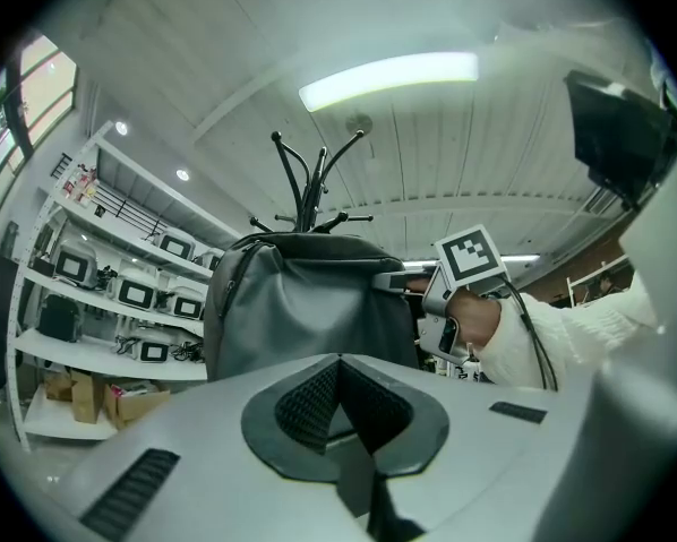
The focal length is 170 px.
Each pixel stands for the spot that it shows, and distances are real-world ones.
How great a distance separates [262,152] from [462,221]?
292.8cm

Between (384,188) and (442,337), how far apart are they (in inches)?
86.71

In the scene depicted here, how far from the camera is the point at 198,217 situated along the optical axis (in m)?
1.128

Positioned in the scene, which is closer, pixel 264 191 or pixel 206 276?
pixel 206 276

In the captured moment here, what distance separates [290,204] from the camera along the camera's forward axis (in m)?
2.492

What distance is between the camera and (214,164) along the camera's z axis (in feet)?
5.299

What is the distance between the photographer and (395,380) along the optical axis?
0.244ft

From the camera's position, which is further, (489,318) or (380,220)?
(380,220)

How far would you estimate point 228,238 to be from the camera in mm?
1476

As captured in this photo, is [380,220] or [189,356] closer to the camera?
[189,356]

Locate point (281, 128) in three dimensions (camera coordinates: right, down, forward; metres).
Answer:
(-0.550, -1.404, 1.344)

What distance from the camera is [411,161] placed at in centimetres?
158.3

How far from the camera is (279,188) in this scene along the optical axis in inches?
85.27

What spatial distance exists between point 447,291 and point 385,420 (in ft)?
0.499

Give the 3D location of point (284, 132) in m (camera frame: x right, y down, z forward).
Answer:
(-0.528, -1.387, 1.396)

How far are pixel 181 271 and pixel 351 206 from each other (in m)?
2.206

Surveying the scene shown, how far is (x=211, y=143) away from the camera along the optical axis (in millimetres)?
1397
